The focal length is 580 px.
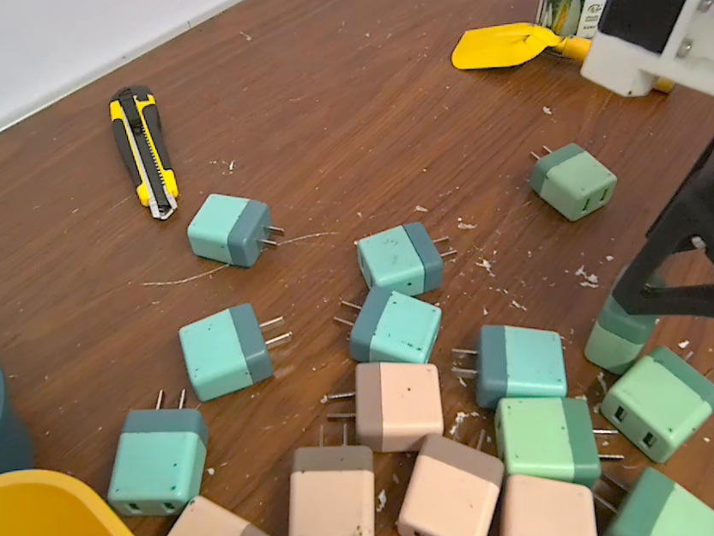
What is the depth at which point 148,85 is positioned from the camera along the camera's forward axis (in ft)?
1.781

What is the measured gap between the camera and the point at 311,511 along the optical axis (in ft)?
0.893

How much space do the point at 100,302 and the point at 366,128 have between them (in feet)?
0.815

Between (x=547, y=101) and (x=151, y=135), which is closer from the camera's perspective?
(x=151, y=135)

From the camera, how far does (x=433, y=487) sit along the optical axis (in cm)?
27.6

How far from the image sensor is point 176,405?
33.6 centimetres

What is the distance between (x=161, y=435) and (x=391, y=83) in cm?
36.3

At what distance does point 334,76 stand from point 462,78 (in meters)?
0.120

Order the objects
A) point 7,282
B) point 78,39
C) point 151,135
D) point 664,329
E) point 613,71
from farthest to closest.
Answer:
point 78,39 → point 151,135 → point 7,282 → point 664,329 → point 613,71

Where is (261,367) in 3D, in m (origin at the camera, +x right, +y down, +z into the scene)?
(-0.055, 0.054, 0.332)

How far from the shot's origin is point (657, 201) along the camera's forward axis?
1.416 ft

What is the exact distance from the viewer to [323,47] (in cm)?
57.9

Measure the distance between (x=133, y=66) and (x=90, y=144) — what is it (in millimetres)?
114

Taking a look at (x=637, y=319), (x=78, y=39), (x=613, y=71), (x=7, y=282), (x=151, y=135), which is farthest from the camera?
(x=78, y=39)

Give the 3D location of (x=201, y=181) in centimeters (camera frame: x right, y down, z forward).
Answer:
(-12.4, -6.3, 45.5)

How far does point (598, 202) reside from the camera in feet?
1.389

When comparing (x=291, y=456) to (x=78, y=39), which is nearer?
(x=291, y=456)

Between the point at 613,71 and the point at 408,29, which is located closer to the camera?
the point at 613,71

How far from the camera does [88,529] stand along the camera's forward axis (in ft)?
0.820

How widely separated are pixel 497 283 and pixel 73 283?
0.289 meters

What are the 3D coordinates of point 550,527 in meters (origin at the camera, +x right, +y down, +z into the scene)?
(0.087, 0.110, 0.264)

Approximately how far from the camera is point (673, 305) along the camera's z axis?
27.5 cm

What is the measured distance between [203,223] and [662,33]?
284 millimetres
